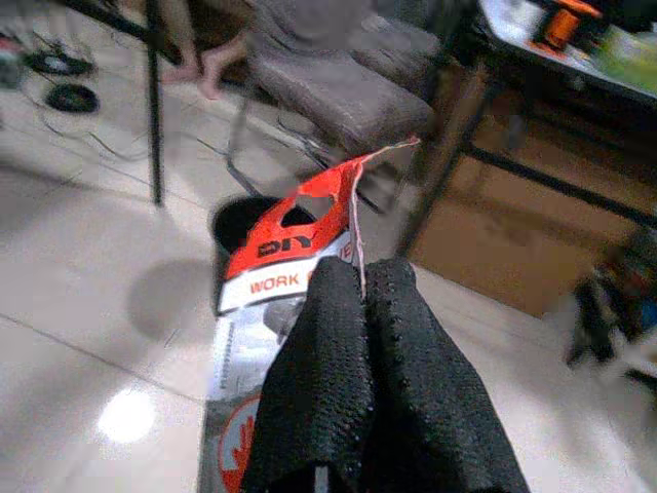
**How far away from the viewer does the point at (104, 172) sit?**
~120 cm

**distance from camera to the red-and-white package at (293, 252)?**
~14 cm

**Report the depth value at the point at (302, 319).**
~7 cm

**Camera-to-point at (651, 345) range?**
~97 cm

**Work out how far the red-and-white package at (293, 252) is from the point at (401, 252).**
~90 cm

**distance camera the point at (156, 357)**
~86 cm

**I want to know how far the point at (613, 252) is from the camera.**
~99 cm

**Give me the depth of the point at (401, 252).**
~102 cm

